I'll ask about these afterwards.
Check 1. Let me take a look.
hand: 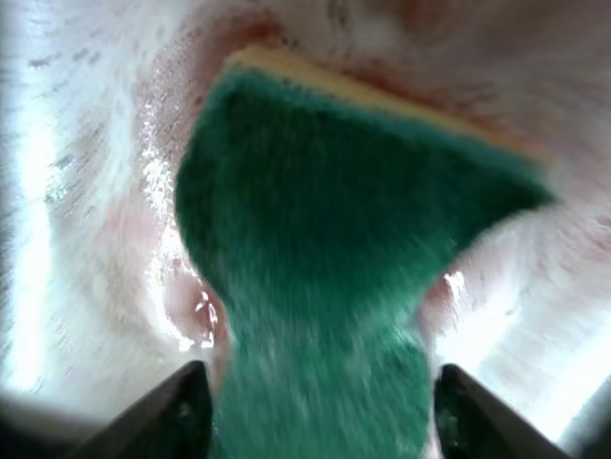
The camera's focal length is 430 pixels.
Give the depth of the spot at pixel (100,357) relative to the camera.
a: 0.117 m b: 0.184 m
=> a
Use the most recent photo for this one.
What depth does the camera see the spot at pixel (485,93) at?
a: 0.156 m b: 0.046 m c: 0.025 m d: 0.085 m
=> d
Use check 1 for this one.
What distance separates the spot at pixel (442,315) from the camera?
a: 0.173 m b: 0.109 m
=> b
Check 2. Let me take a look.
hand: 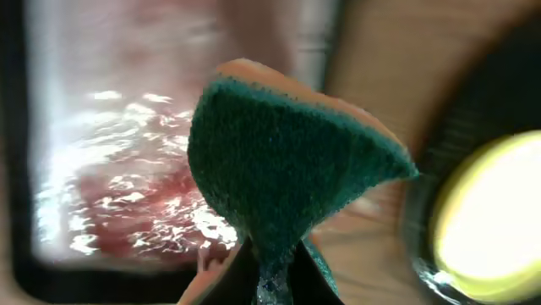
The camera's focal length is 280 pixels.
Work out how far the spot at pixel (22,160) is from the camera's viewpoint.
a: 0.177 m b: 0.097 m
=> a
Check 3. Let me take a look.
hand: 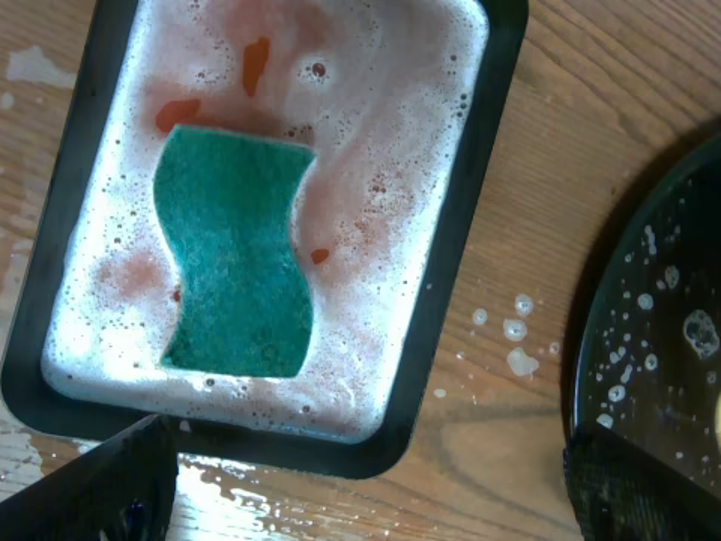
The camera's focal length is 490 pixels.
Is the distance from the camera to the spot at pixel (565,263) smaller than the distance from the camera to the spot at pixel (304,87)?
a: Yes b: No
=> b
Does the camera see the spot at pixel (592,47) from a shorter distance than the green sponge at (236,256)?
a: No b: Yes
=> a
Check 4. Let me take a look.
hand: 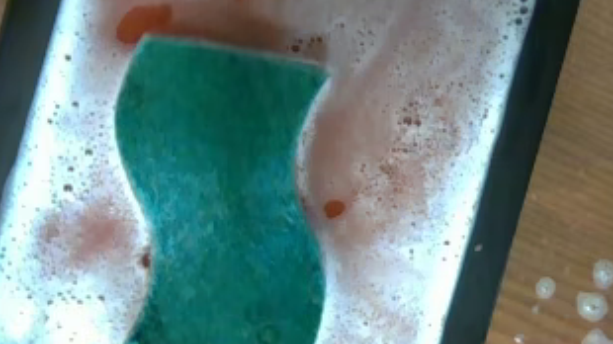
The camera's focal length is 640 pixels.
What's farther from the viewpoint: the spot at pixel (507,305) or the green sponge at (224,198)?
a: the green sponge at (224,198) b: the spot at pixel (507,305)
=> b
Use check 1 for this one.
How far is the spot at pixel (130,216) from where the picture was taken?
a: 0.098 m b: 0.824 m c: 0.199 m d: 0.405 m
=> a
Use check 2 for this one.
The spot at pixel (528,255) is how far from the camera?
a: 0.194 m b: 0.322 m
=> b
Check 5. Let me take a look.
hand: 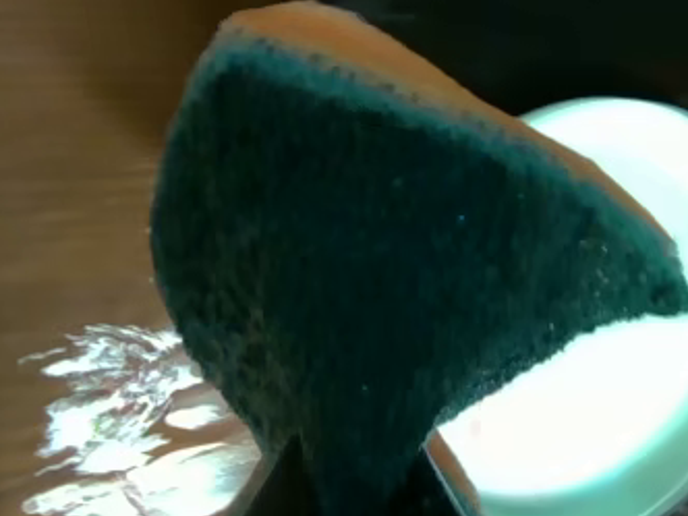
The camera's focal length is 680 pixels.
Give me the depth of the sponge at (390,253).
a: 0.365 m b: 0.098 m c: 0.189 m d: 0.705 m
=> b
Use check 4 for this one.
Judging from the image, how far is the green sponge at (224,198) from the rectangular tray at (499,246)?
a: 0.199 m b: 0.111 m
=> b
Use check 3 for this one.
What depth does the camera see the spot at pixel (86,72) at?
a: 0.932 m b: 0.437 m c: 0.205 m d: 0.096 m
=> c
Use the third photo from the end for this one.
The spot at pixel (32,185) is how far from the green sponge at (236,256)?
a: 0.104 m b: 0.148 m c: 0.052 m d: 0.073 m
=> a
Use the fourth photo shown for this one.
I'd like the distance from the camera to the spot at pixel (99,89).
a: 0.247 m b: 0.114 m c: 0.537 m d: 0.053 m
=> a
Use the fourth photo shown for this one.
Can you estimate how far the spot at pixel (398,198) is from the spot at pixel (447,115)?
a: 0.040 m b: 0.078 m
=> a
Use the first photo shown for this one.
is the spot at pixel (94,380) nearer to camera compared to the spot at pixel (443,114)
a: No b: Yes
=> a
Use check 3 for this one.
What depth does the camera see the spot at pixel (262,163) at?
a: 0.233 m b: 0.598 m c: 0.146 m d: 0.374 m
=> a
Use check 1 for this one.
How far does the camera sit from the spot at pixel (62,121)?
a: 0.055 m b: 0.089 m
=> b
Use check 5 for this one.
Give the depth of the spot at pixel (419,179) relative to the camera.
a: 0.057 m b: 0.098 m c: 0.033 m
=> b
